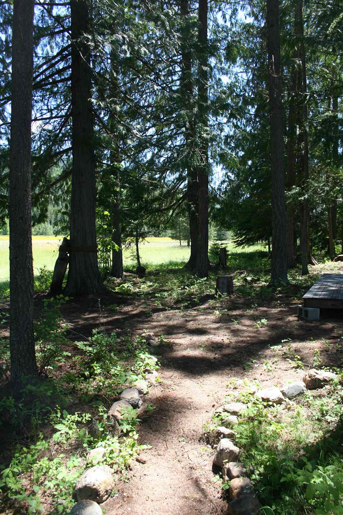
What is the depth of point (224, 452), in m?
2.91
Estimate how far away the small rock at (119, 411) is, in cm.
360.0
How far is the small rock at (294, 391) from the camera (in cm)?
375.2
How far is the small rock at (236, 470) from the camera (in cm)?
269.1
